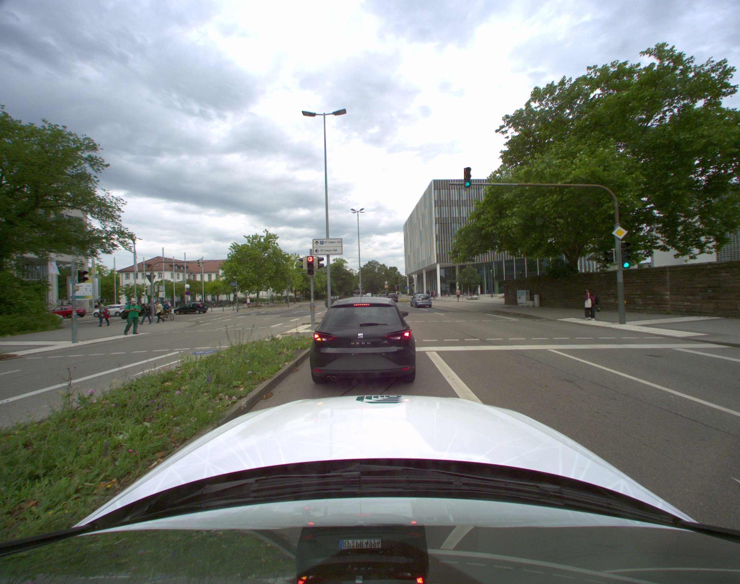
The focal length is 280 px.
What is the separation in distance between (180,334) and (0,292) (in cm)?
1081

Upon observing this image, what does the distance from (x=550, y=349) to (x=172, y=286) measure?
231 ft

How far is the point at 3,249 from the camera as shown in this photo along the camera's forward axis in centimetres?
2043

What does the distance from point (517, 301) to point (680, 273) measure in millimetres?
12229

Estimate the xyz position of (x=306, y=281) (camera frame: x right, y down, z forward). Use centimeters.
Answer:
(-1782, -242, 7211)

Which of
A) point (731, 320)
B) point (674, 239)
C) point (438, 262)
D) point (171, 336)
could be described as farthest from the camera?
point (438, 262)

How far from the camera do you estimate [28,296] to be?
1620 cm

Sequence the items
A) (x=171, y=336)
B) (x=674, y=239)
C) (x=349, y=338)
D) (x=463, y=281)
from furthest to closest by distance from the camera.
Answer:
(x=463, y=281), (x=674, y=239), (x=171, y=336), (x=349, y=338)

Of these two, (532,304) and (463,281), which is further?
(463,281)

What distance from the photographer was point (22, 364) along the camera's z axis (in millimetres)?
8037

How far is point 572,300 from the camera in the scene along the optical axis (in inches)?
732

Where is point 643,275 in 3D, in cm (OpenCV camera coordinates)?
(1367, -75, 1412)

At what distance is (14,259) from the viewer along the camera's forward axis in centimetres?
2165

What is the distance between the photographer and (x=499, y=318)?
1588 cm

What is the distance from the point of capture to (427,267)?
7747cm

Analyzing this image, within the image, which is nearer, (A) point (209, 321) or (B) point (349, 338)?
(B) point (349, 338)

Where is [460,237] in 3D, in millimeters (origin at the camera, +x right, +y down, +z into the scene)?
(6693, -4095, 21783)

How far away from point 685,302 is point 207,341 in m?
20.4

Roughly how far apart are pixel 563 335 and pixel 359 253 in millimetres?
35357

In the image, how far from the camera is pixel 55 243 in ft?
70.4

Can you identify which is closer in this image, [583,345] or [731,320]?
[583,345]

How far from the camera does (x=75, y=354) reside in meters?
9.26

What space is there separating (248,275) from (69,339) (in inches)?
1104
